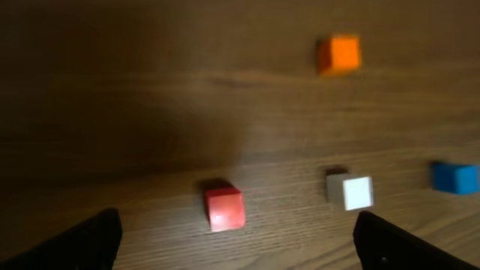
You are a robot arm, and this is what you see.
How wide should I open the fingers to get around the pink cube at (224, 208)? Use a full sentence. The pink cube at (224, 208) is roughly 28 millimeters across.
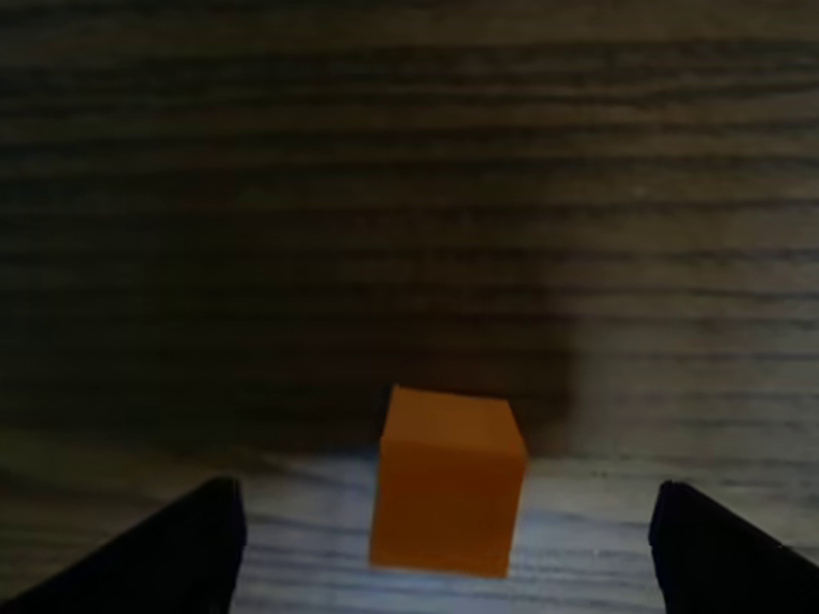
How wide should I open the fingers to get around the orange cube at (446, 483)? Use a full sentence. The orange cube at (446, 483) is roughly 26 millimeters across.
